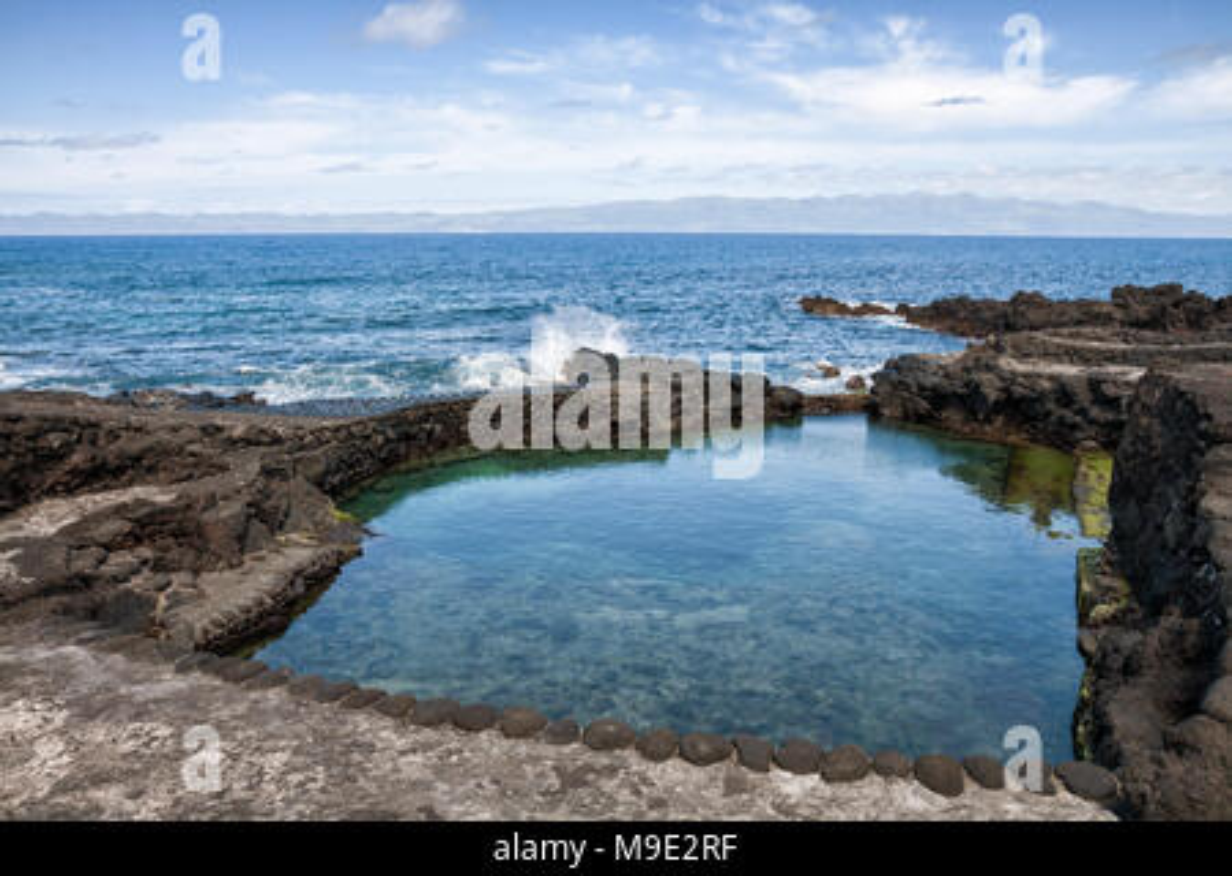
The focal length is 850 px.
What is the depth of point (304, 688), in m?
8.680
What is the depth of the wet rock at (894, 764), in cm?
705.7
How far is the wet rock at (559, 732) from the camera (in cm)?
776.0
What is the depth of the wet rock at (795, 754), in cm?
718.6
